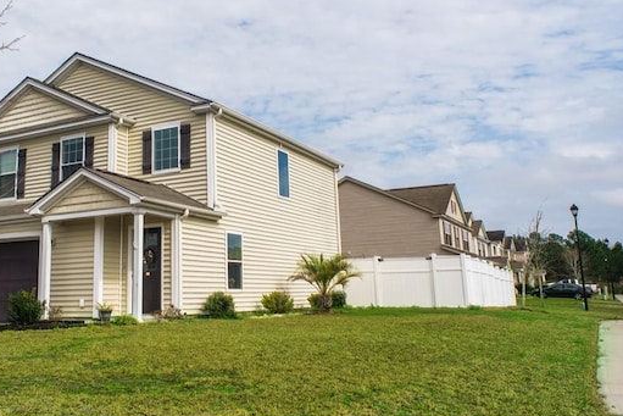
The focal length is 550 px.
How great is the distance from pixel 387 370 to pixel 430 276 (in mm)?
13747

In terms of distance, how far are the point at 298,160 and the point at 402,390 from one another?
14809mm

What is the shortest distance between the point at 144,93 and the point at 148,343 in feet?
32.3

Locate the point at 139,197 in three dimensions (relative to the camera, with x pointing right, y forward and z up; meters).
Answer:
(-3.85, 12.12, 0.24)

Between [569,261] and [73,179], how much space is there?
6126 centimetres

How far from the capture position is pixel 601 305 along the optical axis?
30.0 m

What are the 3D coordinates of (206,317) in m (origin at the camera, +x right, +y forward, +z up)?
(-2.62, 13.50, -2.74)

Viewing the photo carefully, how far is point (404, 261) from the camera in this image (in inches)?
788

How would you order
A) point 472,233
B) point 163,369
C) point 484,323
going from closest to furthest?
point 163,369 → point 484,323 → point 472,233

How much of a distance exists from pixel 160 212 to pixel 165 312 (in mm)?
2391

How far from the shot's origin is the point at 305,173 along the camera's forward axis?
65.8ft

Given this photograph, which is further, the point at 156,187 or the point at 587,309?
the point at 587,309

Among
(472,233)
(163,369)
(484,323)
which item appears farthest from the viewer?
(472,233)

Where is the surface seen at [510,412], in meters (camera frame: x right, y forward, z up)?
(1.67, 4.62, -1.73)

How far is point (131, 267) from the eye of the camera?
13.7m

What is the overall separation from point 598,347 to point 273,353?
573 cm

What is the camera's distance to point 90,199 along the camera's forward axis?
13.0m

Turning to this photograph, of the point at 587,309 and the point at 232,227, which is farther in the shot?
the point at 587,309

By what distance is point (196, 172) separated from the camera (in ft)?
49.0

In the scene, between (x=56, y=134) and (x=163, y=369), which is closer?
(x=163, y=369)

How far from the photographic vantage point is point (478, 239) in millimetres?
47316

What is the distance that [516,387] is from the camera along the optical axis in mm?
5590

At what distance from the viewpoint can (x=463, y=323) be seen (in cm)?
1133
